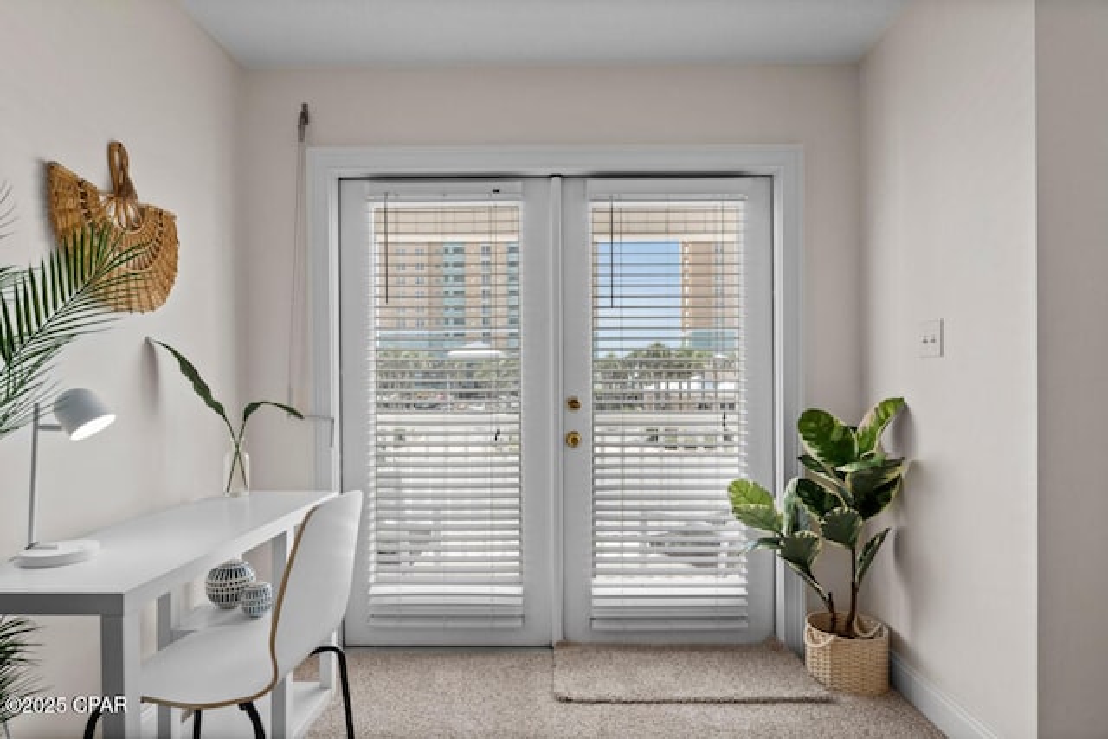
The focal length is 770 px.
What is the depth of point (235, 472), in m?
2.633
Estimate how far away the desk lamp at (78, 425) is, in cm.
165.9
